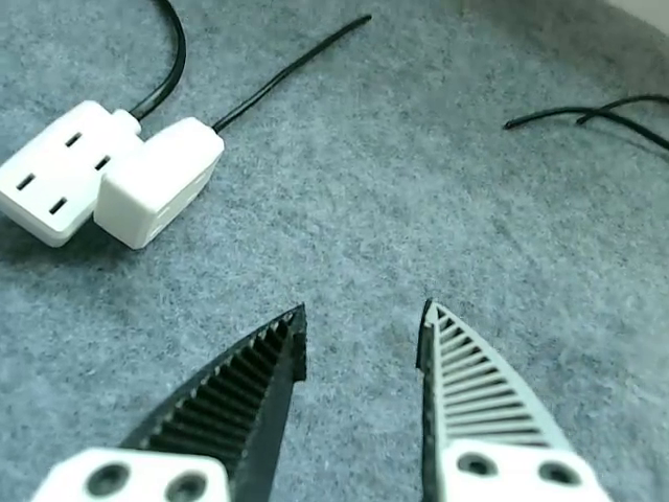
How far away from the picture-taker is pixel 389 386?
188 millimetres

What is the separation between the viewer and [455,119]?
259 mm

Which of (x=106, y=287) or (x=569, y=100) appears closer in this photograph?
(x=106, y=287)

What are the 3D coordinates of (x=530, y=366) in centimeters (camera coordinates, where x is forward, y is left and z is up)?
(21.1, -8.7, -5.2)

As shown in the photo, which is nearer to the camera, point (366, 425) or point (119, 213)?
point (119, 213)

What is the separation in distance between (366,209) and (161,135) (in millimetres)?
94

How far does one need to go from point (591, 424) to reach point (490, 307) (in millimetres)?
66

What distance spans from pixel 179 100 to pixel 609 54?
0.298 metres

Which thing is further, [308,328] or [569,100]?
[569,100]

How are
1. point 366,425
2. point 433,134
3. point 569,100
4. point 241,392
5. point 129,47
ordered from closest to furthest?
point 241,392
point 366,425
point 129,47
point 433,134
point 569,100

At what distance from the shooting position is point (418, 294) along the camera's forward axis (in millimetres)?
208

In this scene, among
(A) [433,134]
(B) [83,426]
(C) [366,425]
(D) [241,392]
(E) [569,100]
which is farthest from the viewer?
(E) [569,100]

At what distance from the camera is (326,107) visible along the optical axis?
0.235 metres

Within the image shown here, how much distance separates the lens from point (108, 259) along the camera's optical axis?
174mm

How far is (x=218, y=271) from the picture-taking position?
0.607 ft

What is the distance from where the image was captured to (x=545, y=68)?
0.993 ft

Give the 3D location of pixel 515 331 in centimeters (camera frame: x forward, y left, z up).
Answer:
(21.6, -8.3, -3.7)

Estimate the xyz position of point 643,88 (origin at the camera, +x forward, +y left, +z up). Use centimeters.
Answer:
(32.9, -21.5, 11.3)

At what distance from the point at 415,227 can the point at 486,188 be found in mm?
52

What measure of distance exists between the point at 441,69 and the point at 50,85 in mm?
198

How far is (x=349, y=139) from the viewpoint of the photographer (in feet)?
0.758

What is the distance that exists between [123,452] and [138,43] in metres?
0.199

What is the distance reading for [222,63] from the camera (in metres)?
0.226
